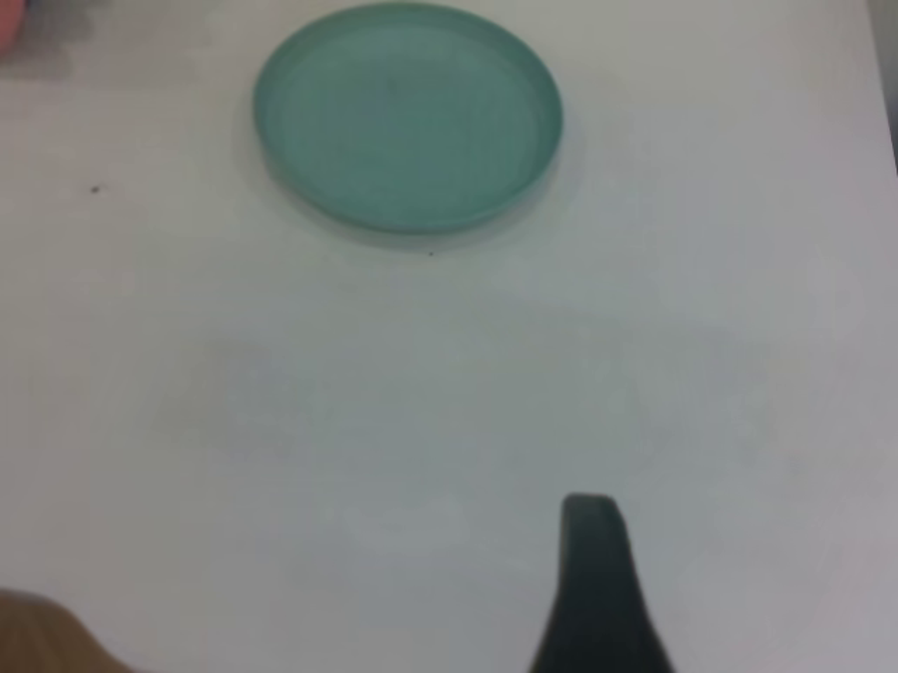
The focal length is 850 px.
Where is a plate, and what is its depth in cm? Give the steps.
Pixel: (409, 115)
Edge pixels: (254, 118), (561, 118)
Size in pixels = 561 − 254 = 307 px
True size ≈ 20.4 cm
Depth = focal length × true size ÷ size in pixels = 850 × 20.4 ÷ 307 = 56.5 cm
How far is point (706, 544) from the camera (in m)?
0.444
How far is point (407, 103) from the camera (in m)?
0.585
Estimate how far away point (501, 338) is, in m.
0.501
